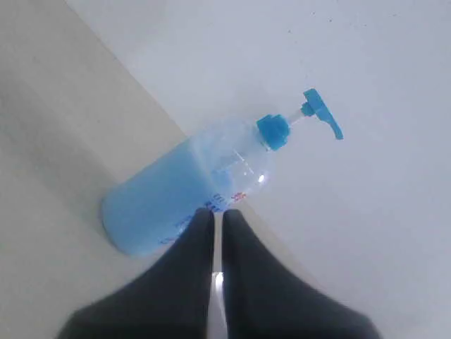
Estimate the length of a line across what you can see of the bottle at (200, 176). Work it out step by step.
Physical size ≈ 26.7 cm
Opposite edges: (106, 234), (323, 102)
Size in the image = sqrt((323 - 106)^2 + (234 - 102)^2) = 254 px
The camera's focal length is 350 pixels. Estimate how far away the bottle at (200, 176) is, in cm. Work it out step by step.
Depth = focal length * physical size / size in the image = 350 * 26.7 / 254 = 36.8 cm
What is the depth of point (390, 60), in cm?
56.5
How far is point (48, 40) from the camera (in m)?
0.50
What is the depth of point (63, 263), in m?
0.32
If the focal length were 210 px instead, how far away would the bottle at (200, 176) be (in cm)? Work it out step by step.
Depth = focal length * physical size / size in the image = 210 * 26.7 / 254 = 22.1 cm
